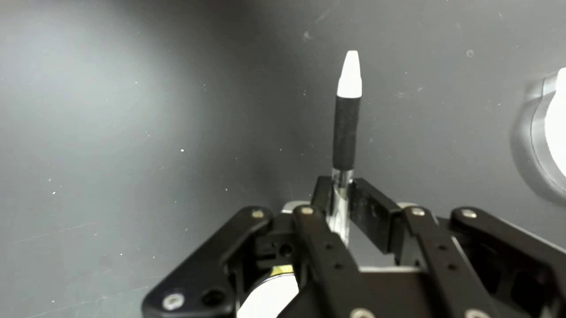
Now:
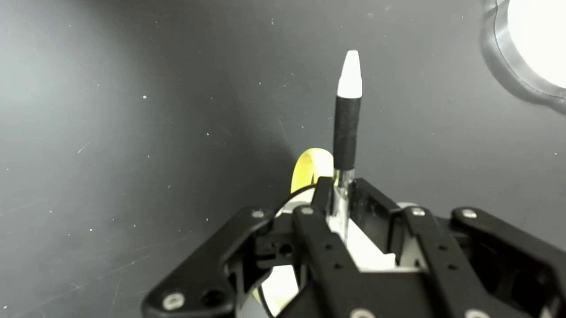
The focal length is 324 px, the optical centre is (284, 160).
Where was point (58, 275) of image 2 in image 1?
[92, 285]
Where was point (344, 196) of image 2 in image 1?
moved
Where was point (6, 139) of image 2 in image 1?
[75, 171]
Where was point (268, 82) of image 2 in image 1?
[288, 149]
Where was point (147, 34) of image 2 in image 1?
[194, 95]
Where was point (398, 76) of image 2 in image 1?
[413, 157]
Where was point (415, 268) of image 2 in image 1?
on the gripper
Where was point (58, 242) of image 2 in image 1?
[97, 260]
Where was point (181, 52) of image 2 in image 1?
[219, 114]
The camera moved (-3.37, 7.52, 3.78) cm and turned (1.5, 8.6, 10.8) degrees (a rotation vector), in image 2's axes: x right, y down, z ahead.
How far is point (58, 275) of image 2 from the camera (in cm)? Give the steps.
In image 1: (92, 285)
Lens distortion: small
Without the rotation = (92, 285) rotated by (-1.5, -8.6, -10.8) degrees = (49, 351)
Parallax in y = 351 − 275 = 76 px
Pixels from centre = 351 − 160 = 191 px
Depth = (focal length × move down − pixels from centre × move ahead) ÷ parallax = (324 × 7.52 − 191 × 3.78) ÷ 76 = (2436.48 − 721.98) ÷ 76 = 1714.5 ÷ 76 = 22.6 cm
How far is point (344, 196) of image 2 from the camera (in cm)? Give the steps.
In image 1: it moved, so can't triangulate
Depth by eye ≈ 15.8 cm
